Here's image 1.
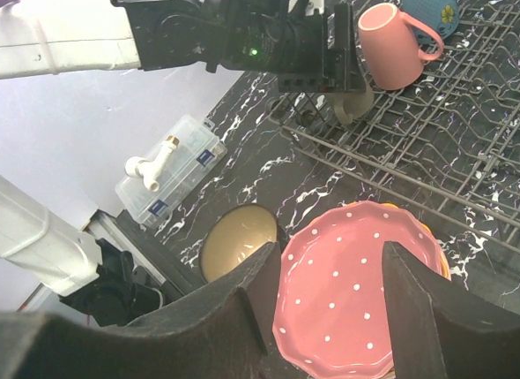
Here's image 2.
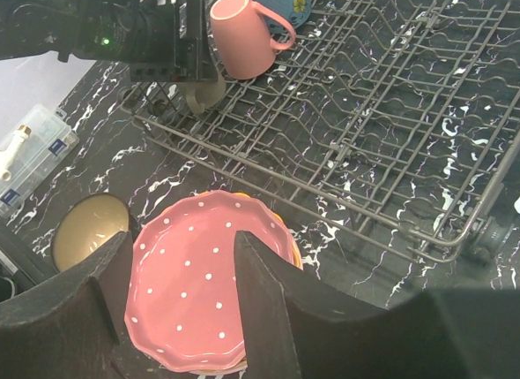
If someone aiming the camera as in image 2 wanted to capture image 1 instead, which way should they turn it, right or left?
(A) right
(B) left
B
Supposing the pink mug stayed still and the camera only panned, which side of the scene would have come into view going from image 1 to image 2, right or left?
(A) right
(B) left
A
